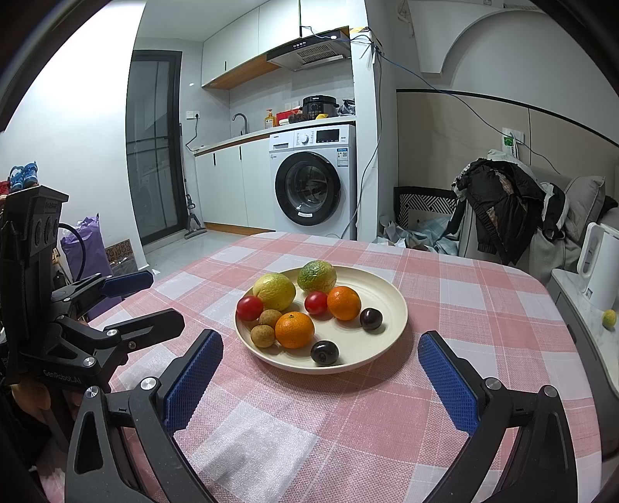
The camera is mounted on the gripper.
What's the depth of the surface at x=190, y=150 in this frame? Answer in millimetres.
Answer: Close to 2534 millimetres.
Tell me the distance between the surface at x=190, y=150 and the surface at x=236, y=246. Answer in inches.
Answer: Best guess: 114.2 inches.
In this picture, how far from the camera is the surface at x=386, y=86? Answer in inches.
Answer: Depth: 63.6 inches.
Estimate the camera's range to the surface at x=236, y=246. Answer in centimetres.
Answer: 56.9 centimetres, roughly.
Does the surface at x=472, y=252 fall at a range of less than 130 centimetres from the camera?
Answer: yes
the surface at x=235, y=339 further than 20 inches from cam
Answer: no
